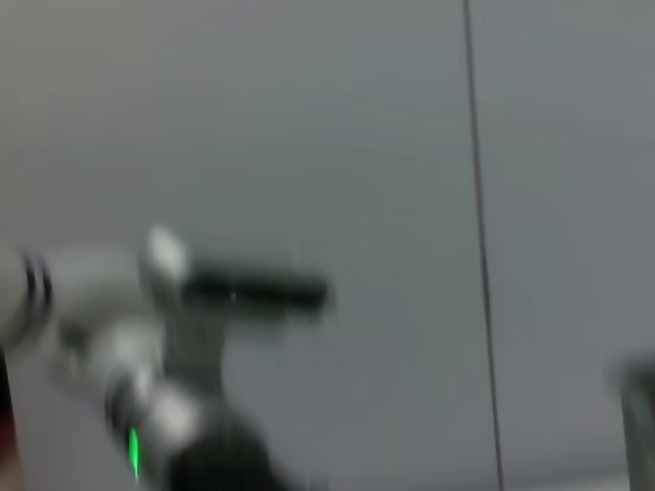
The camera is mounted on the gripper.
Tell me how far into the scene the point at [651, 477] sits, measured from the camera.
~47.0 cm
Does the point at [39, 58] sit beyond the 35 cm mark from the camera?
yes
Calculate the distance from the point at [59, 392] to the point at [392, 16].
~40.4 cm
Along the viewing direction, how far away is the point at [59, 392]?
~78.7 cm
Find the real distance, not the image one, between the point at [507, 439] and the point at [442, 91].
~31.3 cm
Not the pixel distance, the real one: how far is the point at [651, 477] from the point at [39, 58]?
~53.3 cm
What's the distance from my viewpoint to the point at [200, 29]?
~75.9 cm
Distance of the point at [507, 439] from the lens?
~85.6 cm
